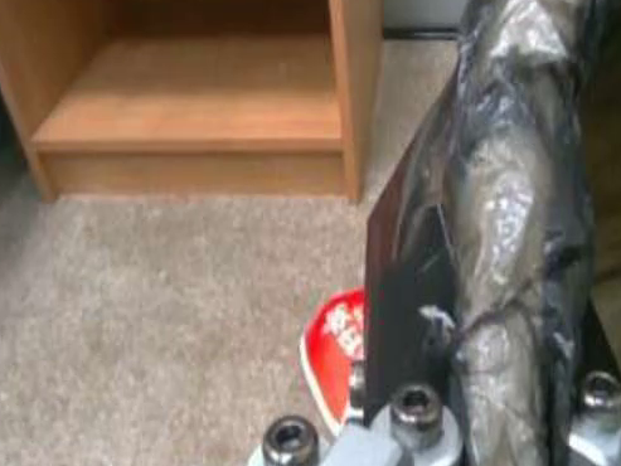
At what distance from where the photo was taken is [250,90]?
74.9cm

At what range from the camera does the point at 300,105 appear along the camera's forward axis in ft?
2.357

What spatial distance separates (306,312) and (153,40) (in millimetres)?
408

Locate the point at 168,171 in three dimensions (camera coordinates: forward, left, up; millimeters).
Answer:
(733, 161, 52)

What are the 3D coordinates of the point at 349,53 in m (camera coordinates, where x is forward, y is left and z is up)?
(0.649, -0.043, 0.141)

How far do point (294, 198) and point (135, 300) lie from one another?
193 millimetres

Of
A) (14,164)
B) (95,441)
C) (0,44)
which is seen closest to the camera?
(95,441)

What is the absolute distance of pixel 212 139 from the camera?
69.7 centimetres

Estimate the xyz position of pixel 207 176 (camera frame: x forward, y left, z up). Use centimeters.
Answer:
(72.8, 11.6, 4.8)

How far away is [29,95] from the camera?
72.1 centimetres

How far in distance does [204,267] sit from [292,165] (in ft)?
0.433

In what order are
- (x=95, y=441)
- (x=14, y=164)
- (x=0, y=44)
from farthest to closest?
(x=14, y=164)
(x=0, y=44)
(x=95, y=441)

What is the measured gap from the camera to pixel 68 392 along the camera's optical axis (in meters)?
0.582

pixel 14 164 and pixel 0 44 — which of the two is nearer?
pixel 0 44

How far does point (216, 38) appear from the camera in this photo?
0.838 metres

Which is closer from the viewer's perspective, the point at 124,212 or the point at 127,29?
the point at 124,212

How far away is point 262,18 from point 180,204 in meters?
0.249

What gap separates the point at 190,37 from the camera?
849 mm

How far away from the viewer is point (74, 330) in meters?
0.631

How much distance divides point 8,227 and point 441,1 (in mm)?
611

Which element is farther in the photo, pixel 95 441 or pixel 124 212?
pixel 124 212

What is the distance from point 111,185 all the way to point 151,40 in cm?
18.3

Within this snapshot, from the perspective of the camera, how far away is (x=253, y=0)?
0.898 meters
